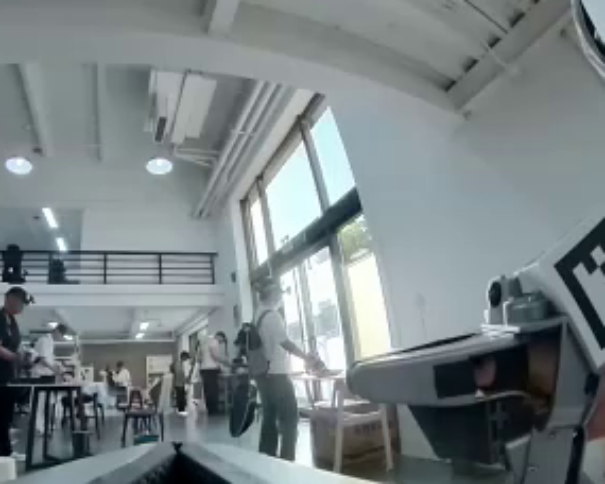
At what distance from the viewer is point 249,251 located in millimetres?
7118

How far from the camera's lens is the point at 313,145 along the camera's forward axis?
534.7 centimetres

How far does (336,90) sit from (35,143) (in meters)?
7.429

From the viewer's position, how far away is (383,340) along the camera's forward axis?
3.933 m

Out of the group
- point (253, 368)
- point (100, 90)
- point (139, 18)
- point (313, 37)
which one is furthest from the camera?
point (100, 90)

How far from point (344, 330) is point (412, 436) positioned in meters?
1.877

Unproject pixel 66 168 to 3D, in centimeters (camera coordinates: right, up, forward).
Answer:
(-547.4, 202.7, 631.9)

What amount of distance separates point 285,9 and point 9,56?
156.8cm

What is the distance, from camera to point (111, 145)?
6489 mm

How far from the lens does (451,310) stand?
2.848 meters

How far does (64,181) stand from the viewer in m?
6.227

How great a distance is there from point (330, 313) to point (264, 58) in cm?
370.3

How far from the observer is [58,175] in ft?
20.242

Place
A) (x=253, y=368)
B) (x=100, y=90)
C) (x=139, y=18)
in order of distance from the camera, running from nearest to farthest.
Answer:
(x=139, y=18)
(x=253, y=368)
(x=100, y=90)

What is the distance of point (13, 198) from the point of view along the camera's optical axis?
5444mm

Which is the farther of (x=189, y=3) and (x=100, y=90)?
(x=100, y=90)

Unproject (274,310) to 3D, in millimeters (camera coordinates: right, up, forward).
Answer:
(-232, -623, 2911)

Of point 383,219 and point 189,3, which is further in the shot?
point 383,219

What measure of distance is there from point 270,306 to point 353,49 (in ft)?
7.048

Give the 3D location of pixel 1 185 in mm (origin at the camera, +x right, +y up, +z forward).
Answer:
(-6806, 1673, 5317)

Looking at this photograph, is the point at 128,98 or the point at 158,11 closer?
the point at 158,11

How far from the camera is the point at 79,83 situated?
16.394ft

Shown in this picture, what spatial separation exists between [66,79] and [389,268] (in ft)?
20.882
